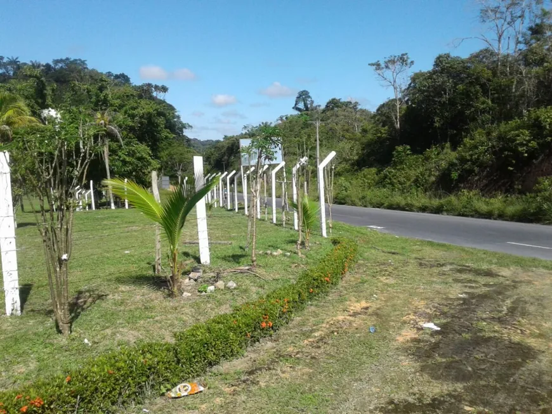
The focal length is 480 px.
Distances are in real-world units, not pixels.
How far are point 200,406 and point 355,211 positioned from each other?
1975 cm

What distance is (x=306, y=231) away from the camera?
30.7ft

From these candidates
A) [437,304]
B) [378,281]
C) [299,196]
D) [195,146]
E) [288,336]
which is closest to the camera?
[288,336]

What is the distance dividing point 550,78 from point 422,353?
2270 cm

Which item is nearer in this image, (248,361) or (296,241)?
(248,361)

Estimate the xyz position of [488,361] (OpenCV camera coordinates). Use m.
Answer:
(1.93, 1.40, 4.33)

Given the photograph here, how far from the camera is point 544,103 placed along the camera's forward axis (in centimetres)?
2288

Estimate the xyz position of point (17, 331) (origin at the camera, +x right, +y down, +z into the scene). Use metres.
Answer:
(-2.53, 1.21, 4.65)

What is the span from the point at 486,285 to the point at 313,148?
6.68 metres

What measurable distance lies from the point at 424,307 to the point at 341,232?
673 cm

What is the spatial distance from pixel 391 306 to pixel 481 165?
1796 cm

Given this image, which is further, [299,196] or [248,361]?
[299,196]

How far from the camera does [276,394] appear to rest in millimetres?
3727

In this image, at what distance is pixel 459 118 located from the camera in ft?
89.0

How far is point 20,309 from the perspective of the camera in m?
5.24

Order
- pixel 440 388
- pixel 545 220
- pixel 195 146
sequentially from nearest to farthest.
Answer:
1. pixel 440 388
2. pixel 545 220
3. pixel 195 146

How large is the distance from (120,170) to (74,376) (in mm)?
24205

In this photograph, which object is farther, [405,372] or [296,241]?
[296,241]

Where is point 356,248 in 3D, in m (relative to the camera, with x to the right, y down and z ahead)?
(1.61, 0.84, 9.56)

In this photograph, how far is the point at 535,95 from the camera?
23266 mm

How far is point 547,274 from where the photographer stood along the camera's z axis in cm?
778

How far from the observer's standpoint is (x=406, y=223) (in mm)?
16328

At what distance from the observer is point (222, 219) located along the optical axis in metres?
16.9
